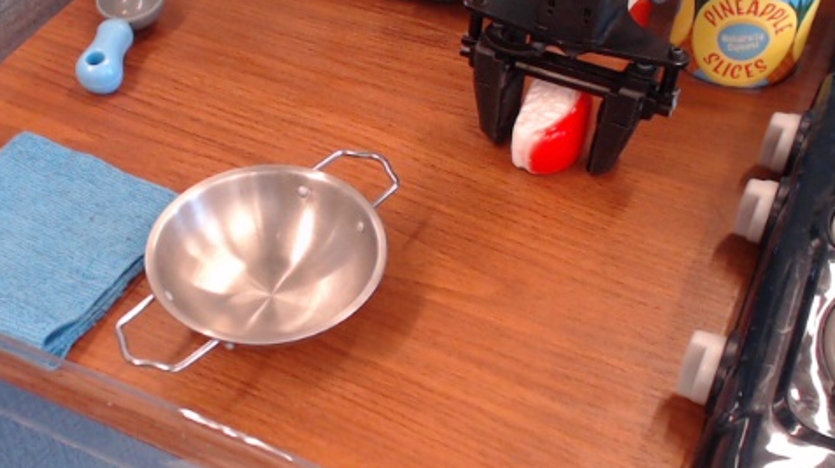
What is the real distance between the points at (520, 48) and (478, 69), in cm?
2.2
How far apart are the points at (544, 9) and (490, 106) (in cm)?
5.9
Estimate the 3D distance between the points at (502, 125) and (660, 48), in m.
0.088
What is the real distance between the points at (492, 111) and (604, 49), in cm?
6.6
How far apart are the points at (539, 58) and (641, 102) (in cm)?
5.1
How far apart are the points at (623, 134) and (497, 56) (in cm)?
6.7
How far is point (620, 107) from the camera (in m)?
0.469
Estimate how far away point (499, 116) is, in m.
0.511
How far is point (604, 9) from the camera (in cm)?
45.5
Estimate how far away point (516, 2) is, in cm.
49.1
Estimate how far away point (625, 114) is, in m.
0.469
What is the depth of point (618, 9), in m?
0.477
